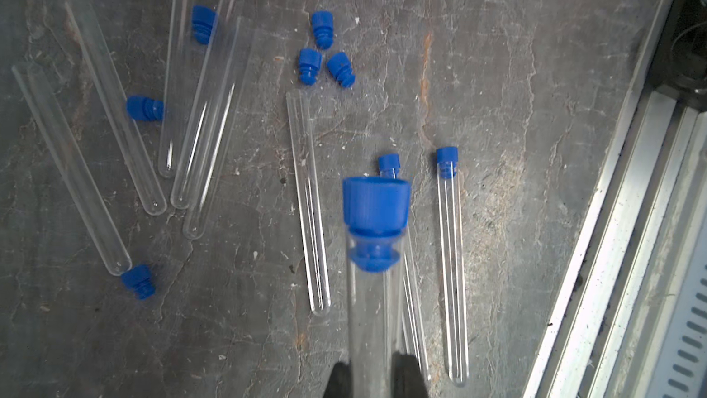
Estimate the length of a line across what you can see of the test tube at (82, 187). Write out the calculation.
Real span ≈ 16.0 cm
Endpoints: (23, 63), (123, 273)
Span in pixels = √((123 − 23)² + (273 − 63)²) = 233 px
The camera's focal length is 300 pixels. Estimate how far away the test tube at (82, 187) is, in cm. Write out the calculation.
Distance from the camera = focal length × real span ÷ span in pixels = 300 × 16.0 ÷ 233 = 20.6 cm
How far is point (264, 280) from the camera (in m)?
0.218
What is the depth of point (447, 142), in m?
0.229
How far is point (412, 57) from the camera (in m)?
0.231
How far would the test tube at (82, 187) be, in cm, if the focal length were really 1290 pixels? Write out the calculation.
Distance from the camera = focal length × real span ÷ span in pixels = 1290 × 16.0 ÷ 233 = 88.6 cm
